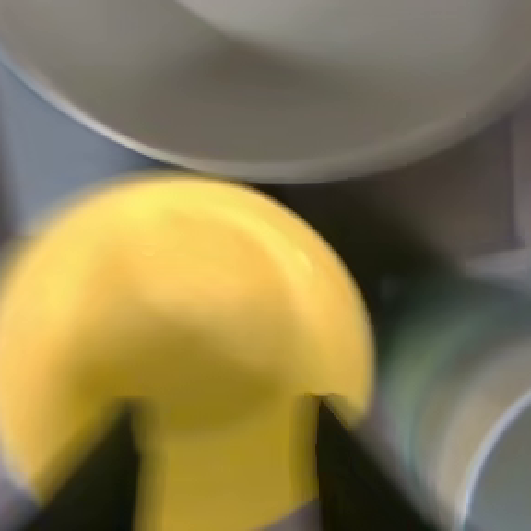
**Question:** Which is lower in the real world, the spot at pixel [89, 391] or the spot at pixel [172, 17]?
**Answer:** the spot at pixel [172, 17]

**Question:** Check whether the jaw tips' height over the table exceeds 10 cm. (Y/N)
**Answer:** Y

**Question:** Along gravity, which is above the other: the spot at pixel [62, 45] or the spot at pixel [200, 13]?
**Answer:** the spot at pixel [62, 45]

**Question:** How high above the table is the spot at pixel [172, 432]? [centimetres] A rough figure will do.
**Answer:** approx. 4 cm

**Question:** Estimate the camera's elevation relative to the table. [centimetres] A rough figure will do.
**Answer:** approx. 25 cm

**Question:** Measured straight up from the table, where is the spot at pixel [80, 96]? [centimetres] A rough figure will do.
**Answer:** approx. 6 cm

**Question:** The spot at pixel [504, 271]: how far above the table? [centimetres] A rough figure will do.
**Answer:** approx. 0 cm

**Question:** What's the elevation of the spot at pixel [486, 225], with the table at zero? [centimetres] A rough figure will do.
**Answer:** approx. 0 cm

